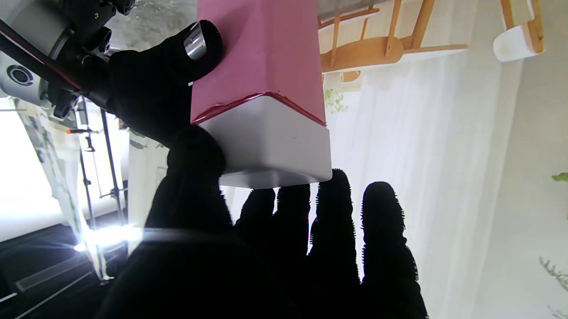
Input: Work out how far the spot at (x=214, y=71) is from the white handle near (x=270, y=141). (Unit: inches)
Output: Around 2 in.
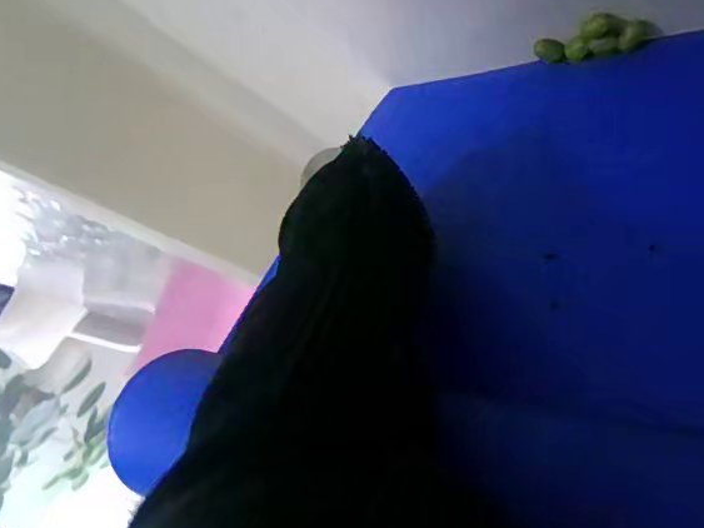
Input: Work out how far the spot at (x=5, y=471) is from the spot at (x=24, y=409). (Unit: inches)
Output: Around 4 in.
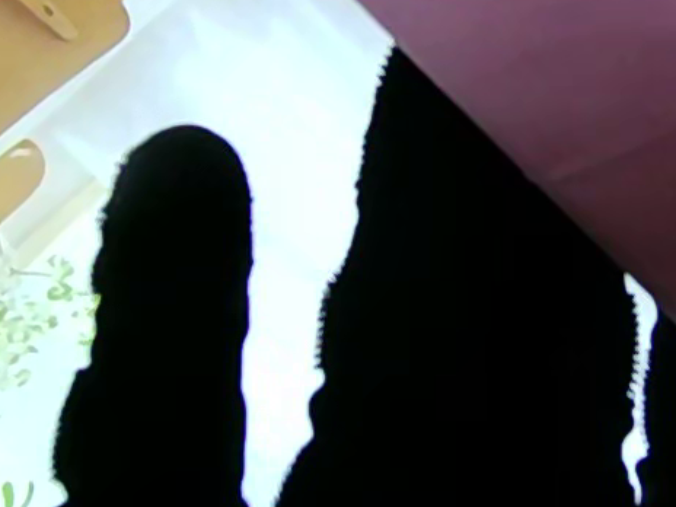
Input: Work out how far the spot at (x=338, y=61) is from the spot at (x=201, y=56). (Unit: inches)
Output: Around 3 in.
